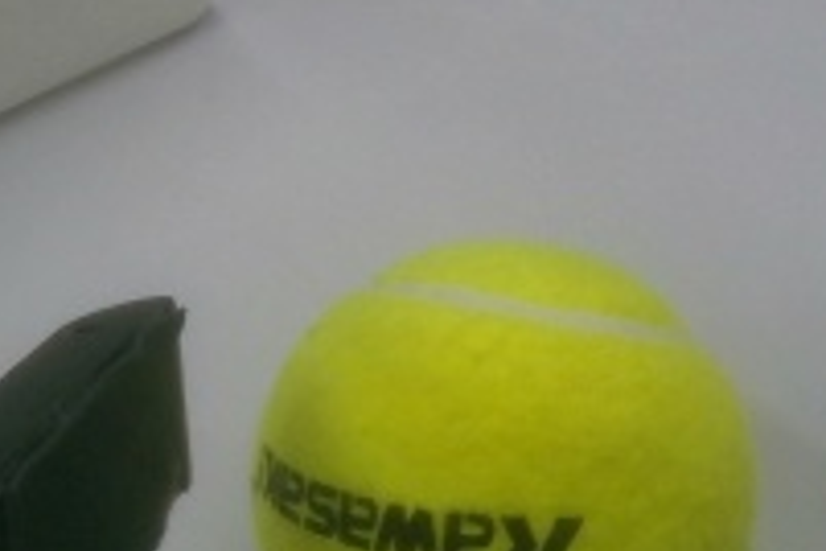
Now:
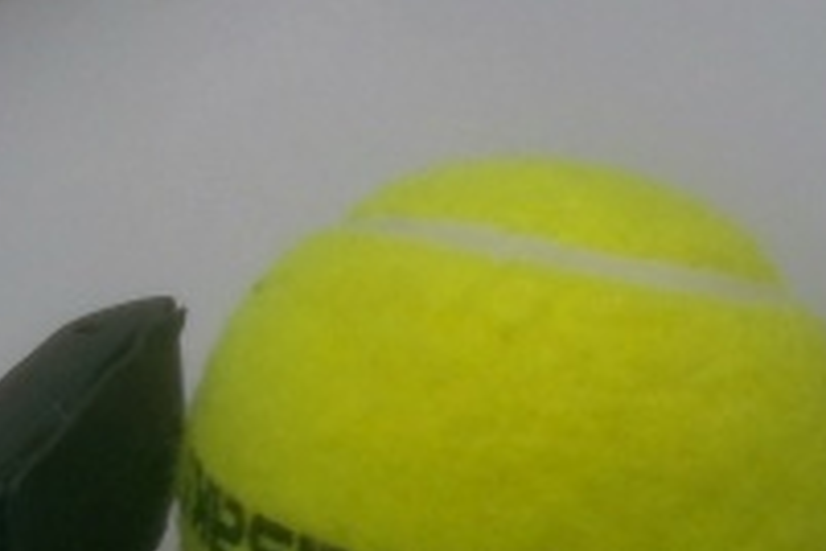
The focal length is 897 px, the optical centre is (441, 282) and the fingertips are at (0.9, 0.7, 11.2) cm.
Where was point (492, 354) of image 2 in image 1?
[467, 371]
